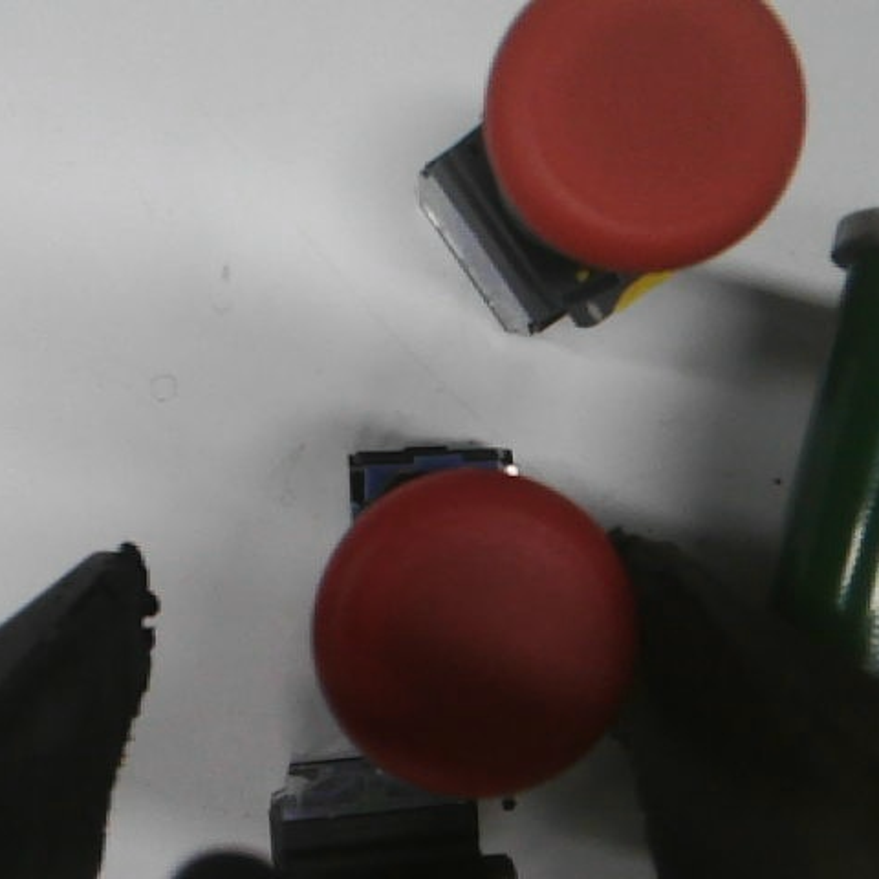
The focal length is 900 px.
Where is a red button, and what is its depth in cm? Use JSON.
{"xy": [645, 119], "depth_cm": 10.7}
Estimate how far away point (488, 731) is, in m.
0.104
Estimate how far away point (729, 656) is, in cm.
8.9
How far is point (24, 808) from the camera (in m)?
0.084
